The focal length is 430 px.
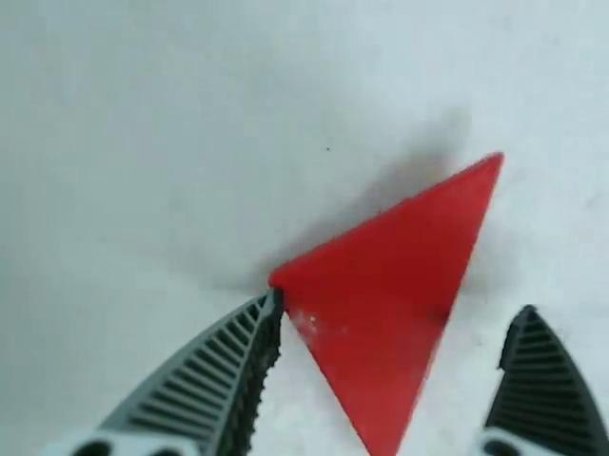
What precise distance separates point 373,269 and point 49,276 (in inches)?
3.49

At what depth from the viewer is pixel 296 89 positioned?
0.358 ft

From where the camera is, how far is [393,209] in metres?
0.11

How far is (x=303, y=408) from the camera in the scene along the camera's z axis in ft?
0.42

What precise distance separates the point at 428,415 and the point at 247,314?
0.219 ft

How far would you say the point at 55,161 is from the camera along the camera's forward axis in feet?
0.37

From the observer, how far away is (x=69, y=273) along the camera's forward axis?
4.70 inches

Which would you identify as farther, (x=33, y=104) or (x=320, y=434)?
(x=320, y=434)

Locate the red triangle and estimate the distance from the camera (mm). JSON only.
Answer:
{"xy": [390, 314], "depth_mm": 114}

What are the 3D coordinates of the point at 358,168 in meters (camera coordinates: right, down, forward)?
(0.014, -0.016, 0.113)

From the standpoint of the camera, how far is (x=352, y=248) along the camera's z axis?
110 millimetres

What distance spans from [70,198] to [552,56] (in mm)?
129

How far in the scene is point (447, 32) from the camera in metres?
0.11

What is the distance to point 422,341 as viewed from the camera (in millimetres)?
116

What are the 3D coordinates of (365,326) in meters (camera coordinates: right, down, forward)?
(0.017, 0.026, 0.116)

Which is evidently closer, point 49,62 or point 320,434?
point 49,62

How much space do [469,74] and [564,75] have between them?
0.02 meters
